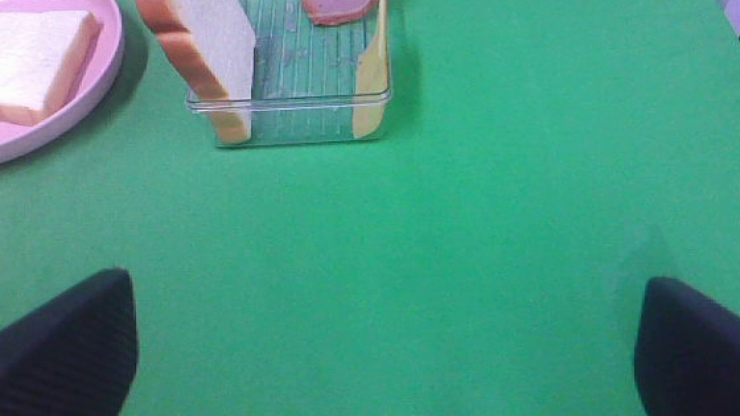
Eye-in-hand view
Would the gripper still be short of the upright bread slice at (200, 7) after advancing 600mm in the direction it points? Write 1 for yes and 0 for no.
0

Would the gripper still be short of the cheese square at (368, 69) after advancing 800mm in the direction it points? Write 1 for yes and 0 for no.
0

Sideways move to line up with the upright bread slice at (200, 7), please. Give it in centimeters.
Left: 11.2cm

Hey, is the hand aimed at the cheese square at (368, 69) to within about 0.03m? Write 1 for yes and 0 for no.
0

